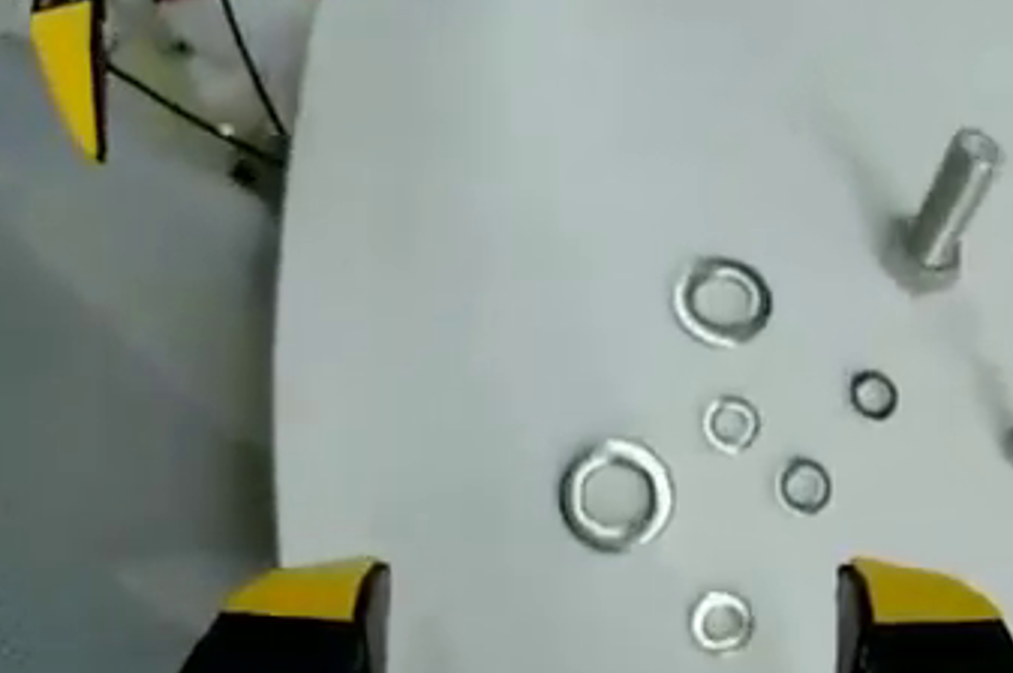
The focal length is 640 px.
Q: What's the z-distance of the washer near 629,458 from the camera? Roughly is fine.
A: Looks like 20 cm.
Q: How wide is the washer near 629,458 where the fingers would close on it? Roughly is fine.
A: Something like 3 cm.
